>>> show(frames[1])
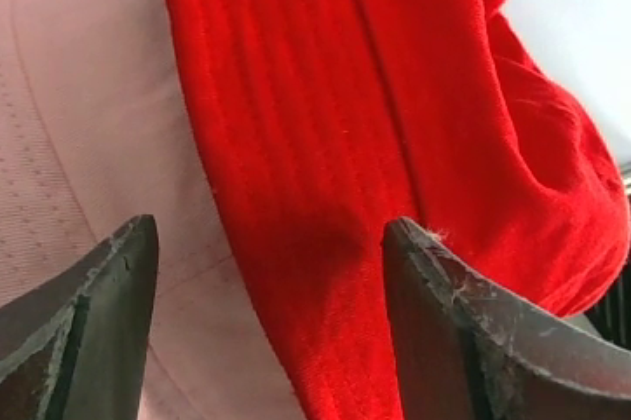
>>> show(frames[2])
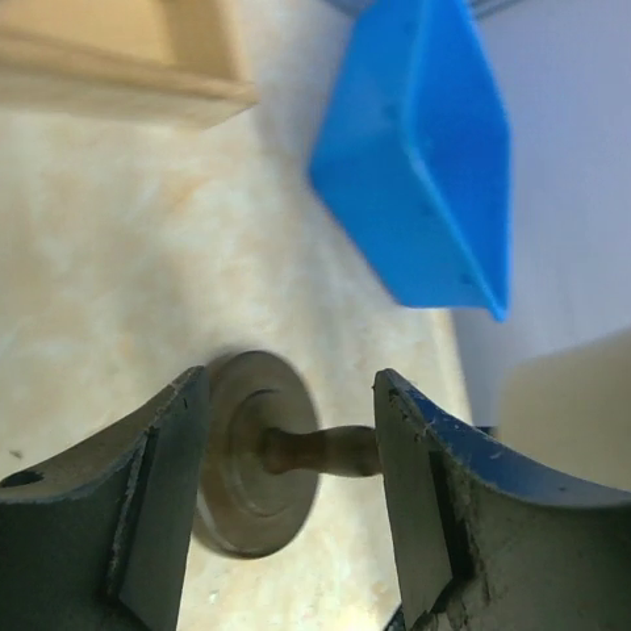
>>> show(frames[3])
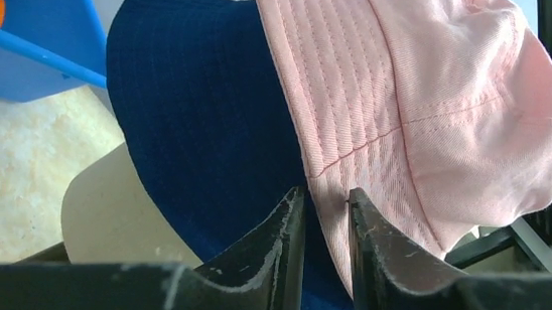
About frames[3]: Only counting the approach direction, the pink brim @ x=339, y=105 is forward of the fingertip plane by 2.8cm.
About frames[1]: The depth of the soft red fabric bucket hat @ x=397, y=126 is 16.2cm.
